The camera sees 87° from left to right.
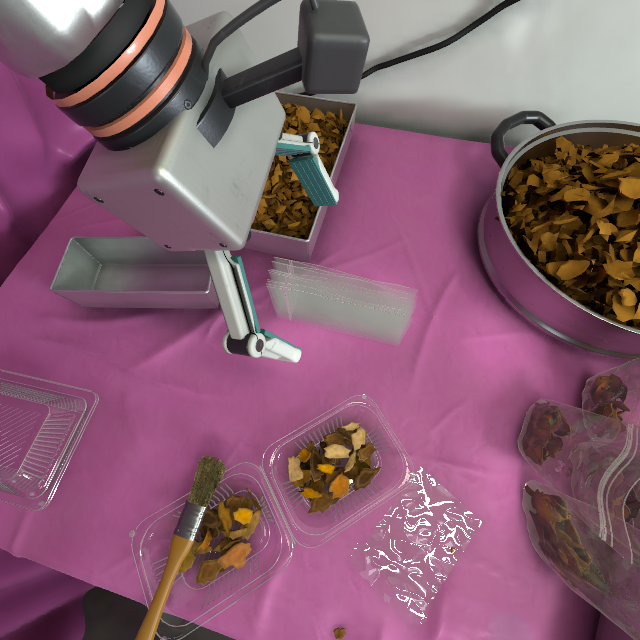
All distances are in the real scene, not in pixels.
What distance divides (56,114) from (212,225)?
1.813 feet

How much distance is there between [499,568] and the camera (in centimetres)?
31.3

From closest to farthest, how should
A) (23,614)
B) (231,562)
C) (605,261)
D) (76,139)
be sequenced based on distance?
(231,562) < (605,261) < (76,139) < (23,614)

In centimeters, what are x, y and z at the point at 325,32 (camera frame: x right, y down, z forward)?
(0.2, -10.4, 12.0)

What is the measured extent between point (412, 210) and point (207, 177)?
0.402m

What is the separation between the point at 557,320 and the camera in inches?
14.87

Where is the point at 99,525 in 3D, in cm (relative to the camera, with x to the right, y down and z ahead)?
(-22.3, 20.8, 33.8)

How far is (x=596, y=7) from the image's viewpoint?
0.391 metres

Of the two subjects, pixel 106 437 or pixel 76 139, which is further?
pixel 76 139

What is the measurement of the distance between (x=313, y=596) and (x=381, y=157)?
1.893 ft

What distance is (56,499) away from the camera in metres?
0.349

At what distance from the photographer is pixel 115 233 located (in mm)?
491

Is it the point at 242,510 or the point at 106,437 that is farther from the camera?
the point at 106,437

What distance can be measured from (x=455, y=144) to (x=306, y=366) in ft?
1.454

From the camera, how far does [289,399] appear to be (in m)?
0.385

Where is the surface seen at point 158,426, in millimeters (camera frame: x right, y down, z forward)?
(-182, 120, 377)

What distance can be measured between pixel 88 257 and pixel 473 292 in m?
0.513

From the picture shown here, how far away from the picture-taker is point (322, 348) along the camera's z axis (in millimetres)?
408

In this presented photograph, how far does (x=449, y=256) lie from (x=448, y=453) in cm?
25.5

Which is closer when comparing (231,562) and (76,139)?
(231,562)

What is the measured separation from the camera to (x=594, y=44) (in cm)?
42.0

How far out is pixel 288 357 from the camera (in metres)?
0.266

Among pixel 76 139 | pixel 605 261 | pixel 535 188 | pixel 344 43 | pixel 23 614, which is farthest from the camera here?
pixel 23 614
